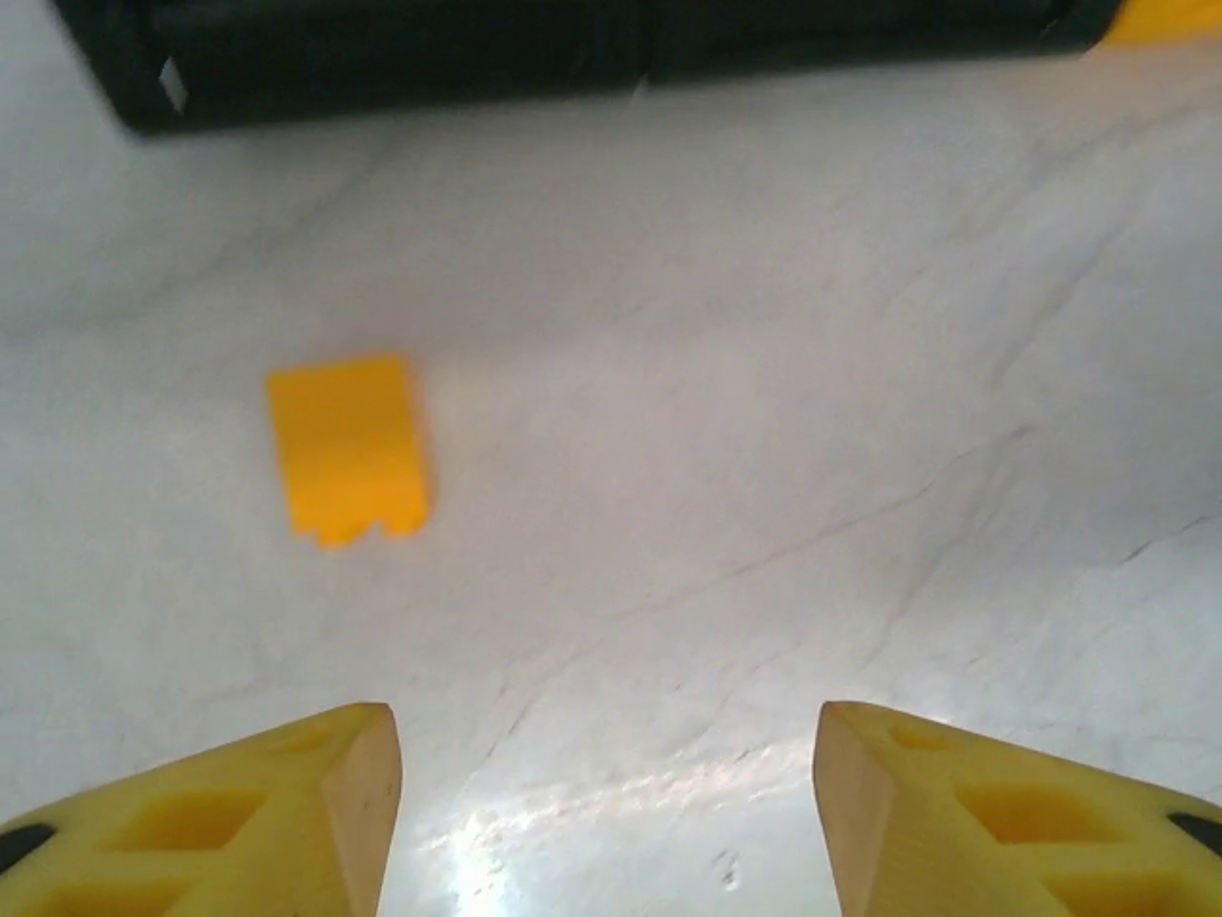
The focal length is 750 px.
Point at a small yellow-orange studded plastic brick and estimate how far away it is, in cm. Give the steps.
Pixel: (348, 449)
Opposite edges: (338, 364), (367, 531)
Size in the image = sqrt((367 - 338)^2 + (531 - 364)^2) = 169 px
Real size ≈ 4.0 cm
Distance from the camera = focal length * real size / size in the image = 750 * 4.0 / 169 = 17.8 cm
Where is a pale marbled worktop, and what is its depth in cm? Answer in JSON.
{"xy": [821, 423], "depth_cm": 21.9}
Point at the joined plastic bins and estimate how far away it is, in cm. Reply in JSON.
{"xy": [575, 46], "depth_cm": 17.1}
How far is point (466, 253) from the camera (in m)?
0.206
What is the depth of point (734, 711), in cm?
21.9
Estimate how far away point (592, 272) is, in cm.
21.0
